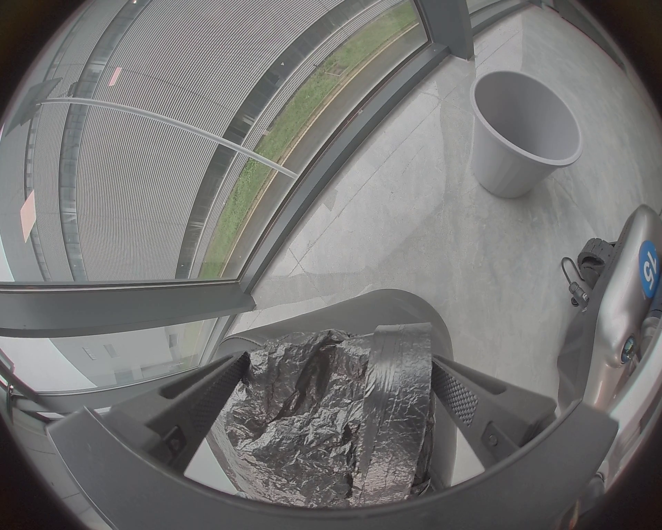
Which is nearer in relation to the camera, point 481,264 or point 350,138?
point 481,264

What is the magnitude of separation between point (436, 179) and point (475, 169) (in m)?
0.117

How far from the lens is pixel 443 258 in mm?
426

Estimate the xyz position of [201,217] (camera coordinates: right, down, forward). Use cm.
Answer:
(-42.1, -15.9, 49.4)

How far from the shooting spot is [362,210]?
54.5cm

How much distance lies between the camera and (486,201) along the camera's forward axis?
1.182 ft

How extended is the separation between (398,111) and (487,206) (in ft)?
1.390

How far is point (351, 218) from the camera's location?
56.4 centimetres

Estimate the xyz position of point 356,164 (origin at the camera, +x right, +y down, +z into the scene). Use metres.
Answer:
(0.086, -0.345, 0.551)

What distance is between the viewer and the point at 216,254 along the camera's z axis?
2.108 ft

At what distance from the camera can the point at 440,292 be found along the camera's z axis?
0.430 meters

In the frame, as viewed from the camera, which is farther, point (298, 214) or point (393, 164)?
point (298, 214)

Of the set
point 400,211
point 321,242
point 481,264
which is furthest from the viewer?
point 321,242

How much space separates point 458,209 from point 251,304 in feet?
2.884

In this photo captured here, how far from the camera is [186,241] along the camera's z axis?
1.675ft

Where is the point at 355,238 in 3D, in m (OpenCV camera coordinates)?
(0.080, -0.088, 0.559)

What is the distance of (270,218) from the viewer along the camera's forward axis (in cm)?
68.2

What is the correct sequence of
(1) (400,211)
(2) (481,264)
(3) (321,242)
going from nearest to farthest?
1. (2) (481,264)
2. (1) (400,211)
3. (3) (321,242)

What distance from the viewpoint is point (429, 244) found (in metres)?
0.446

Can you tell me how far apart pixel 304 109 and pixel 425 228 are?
0.499m

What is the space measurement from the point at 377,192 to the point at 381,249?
0.177 metres

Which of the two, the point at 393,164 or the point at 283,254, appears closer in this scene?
the point at 393,164

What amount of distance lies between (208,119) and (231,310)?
2.264 feet
